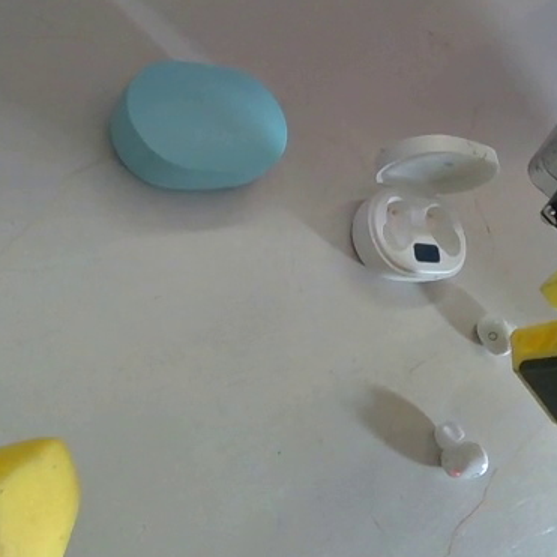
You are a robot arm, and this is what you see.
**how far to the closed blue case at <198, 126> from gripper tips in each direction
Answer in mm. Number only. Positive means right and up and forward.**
[-55, 24, 122]

